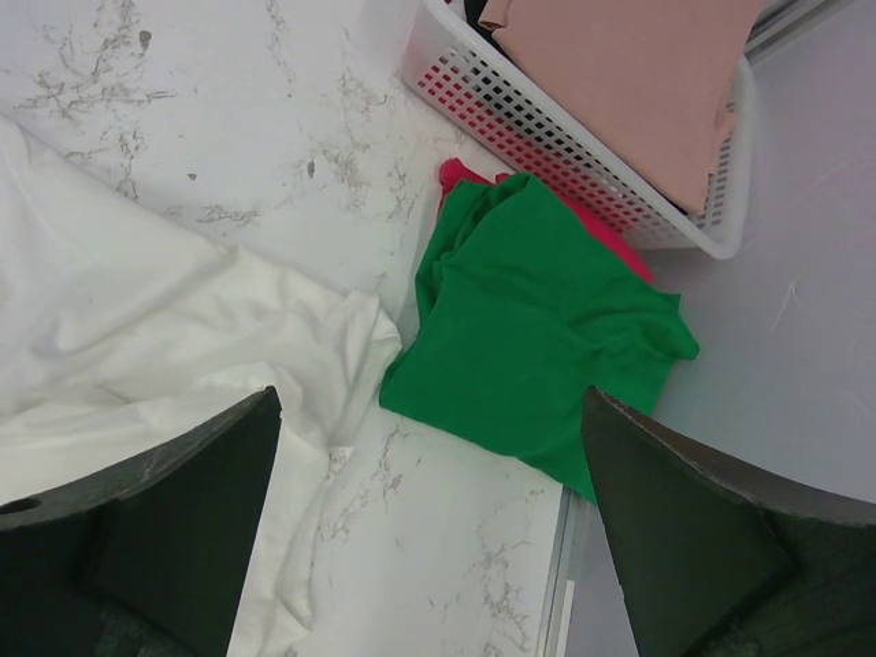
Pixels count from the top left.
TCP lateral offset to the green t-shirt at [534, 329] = right by 7.3 cm
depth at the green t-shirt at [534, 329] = 38.0 cm
